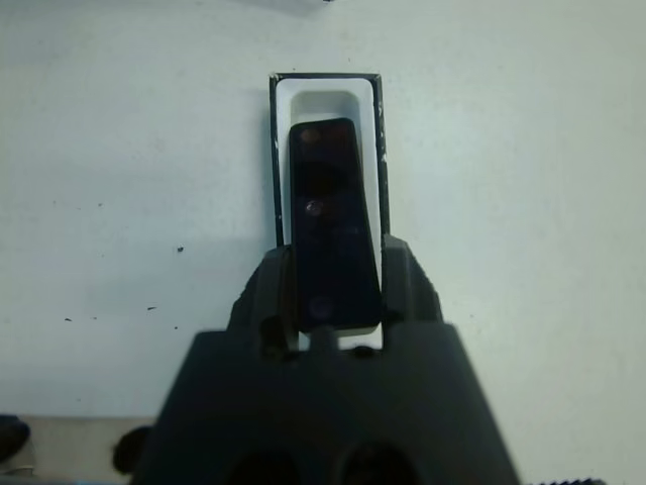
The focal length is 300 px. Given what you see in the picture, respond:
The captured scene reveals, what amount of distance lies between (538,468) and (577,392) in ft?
0.146

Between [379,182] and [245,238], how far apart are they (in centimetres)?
6.7

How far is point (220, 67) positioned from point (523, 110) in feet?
0.514

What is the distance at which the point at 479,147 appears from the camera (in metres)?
0.155

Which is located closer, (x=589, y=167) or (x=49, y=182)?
(x=49, y=182)

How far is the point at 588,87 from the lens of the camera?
0.163 meters

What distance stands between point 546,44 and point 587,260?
0.394ft

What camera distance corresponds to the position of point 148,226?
137 millimetres

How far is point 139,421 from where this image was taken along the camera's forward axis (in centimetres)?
13.2

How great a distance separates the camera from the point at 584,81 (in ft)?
0.533

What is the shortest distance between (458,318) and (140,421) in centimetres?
15.6

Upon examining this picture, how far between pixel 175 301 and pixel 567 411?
0.676 feet

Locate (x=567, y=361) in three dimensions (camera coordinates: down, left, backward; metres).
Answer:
(0.054, -0.123, -0.156)

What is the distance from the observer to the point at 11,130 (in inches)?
5.19

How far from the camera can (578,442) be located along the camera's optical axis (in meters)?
0.156

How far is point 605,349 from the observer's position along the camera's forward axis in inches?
6.23

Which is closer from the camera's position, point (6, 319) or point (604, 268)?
point (6, 319)

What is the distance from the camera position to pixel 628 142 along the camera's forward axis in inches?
6.44

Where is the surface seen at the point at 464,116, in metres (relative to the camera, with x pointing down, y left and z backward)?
(-0.074, -0.068, -0.155)

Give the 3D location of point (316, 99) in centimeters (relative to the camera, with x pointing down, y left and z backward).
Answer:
(-6.9, 0.7, -12.9)

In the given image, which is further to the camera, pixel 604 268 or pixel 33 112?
pixel 604 268
